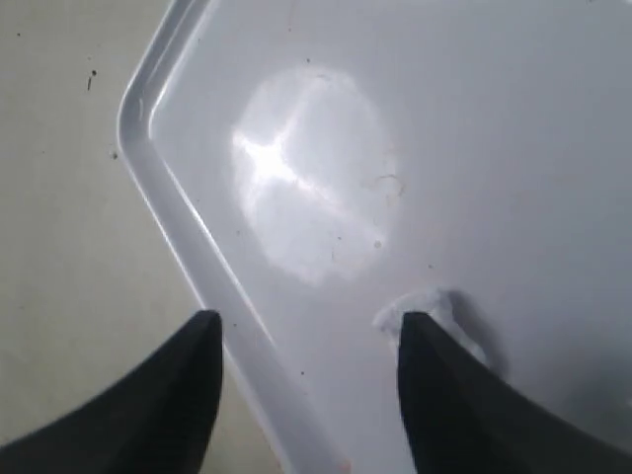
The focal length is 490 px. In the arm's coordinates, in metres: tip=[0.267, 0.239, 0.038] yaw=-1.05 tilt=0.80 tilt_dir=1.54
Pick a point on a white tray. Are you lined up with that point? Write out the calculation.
White tray: at (337, 157)
Going straight down, the gripper lands at: (411, 319)
Offset right in the picture ≈ -0.033 m
Offset up in the picture ≈ 0.056 m
Picture right, in the arm's axes = (cos(yaw), sin(yaw)) = (cos(-1.05), sin(-1.05)) = (0.498, -0.867)
Picture up, in the arm's axes = (-sin(yaw), cos(yaw)) = (0.867, 0.498)
Move = offset right × picture right + offset up × picture up = -0.033 × (0.498, -0.867) + 0.056 × (0.867, 0.498) = (0.032, 0.056) m
Target = tip + move = (0.267, 0.239) + (0.032, 0.056) = (0.299, 0.295) m
Distance to move = √(0.032² + 0.056²) = 0.064 m
Lined up (within 0.02 m)? 0.064 ≥ 0.02, so no
